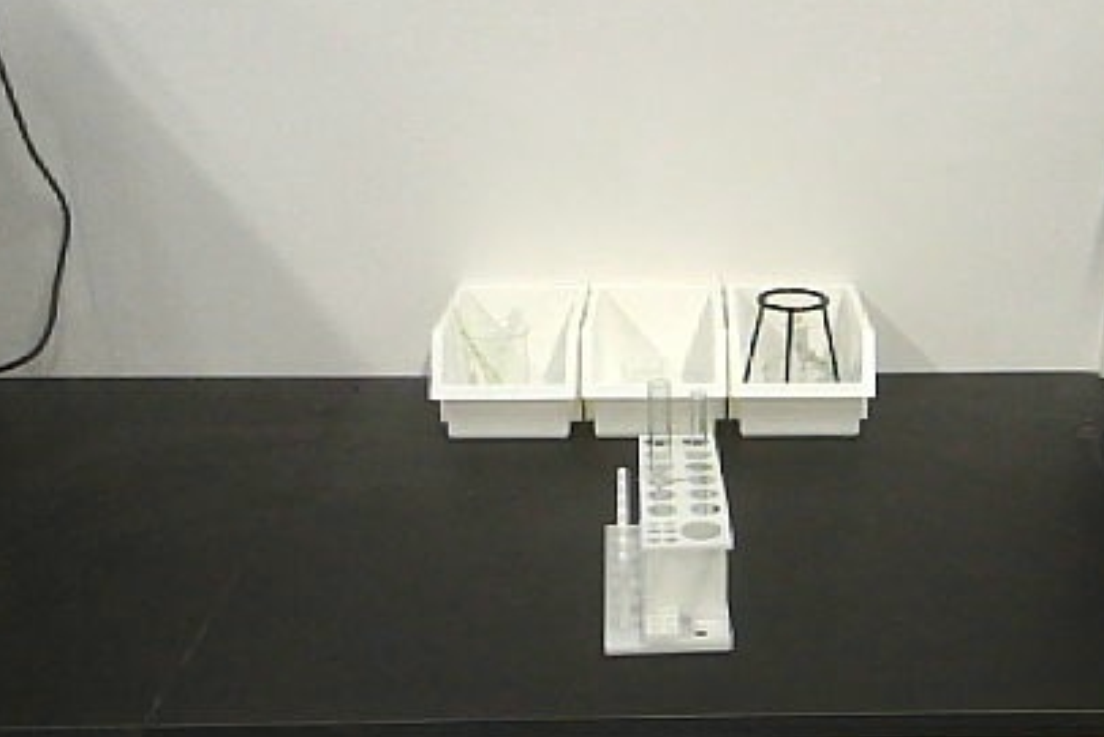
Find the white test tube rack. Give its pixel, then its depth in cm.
(667, 575), 105.3 cm
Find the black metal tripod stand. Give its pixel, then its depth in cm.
(779, 300), 157.3 cm
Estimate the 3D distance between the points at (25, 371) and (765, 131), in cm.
93.5
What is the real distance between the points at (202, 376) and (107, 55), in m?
0.371
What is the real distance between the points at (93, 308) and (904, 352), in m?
0.971
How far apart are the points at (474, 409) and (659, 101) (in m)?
0.411
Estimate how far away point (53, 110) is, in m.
1.503
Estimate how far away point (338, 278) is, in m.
1.576
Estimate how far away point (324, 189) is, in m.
1.542
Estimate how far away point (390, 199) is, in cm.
154.6
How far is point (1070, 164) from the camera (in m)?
1.544
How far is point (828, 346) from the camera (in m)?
1.588
